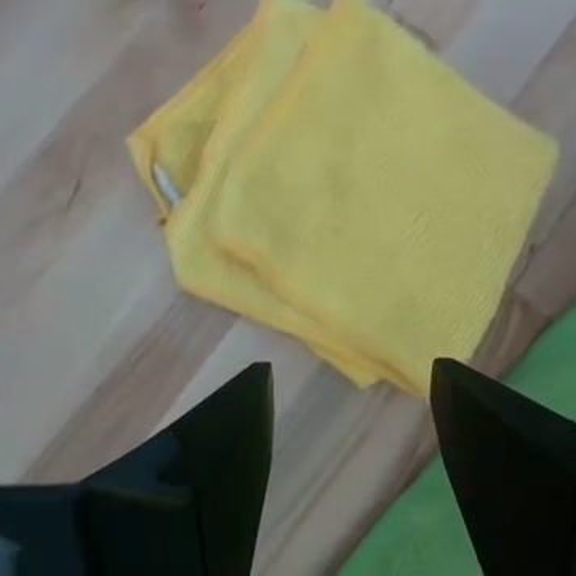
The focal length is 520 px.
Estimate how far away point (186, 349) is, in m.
0.247
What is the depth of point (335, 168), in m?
0.258
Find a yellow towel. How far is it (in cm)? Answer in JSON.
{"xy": [359, 176], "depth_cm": 25.8}
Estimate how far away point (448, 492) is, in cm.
24.0
